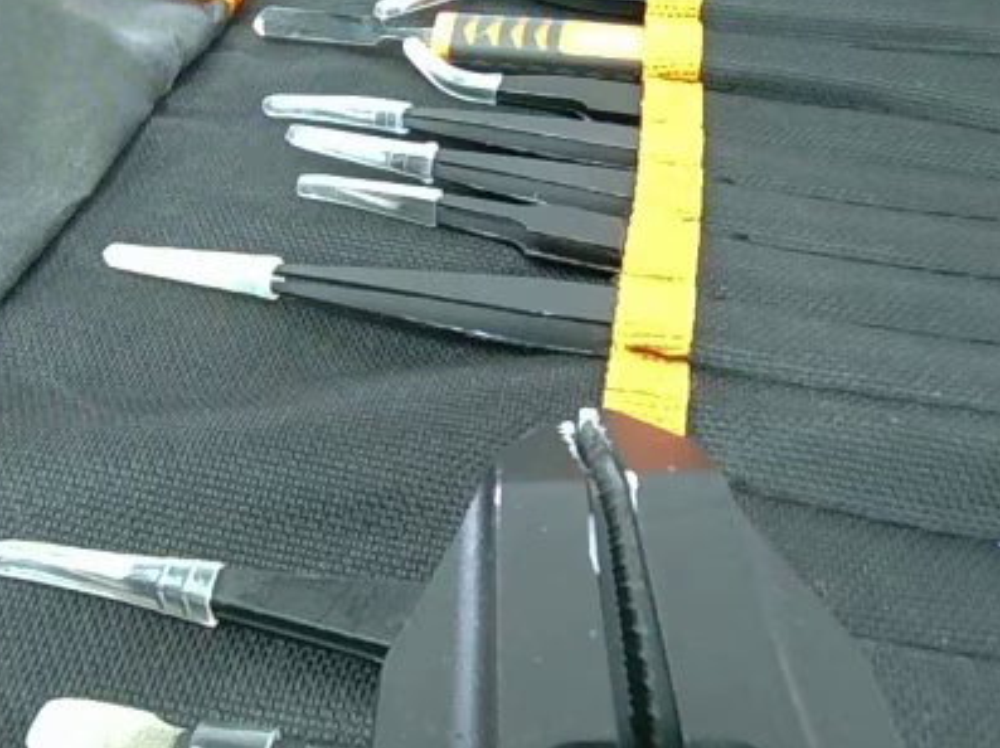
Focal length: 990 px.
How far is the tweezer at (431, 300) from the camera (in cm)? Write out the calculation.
Real size ≈ 7.4 cm
Endpoints: (110, 265), (611, 321)
Apparent size = √((611 − 110)² + (321 − 265)²) = 504 px
Distance from the camera = focal length × real size ÷ apparent size = 990 × 7.4 ÷ 504 = 14.5 cm
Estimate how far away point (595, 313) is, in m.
0.135
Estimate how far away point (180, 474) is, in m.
0.118
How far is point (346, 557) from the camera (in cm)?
11.1
